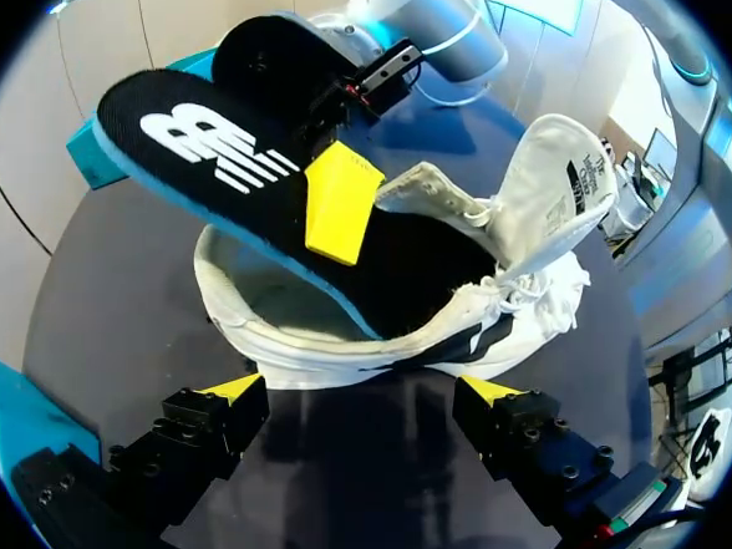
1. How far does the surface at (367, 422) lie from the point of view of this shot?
16.5cm.
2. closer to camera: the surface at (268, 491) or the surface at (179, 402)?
The surface at (179, 402).
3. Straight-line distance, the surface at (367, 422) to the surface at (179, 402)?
13.5cm.
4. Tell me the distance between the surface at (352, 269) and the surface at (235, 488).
18.6cm.
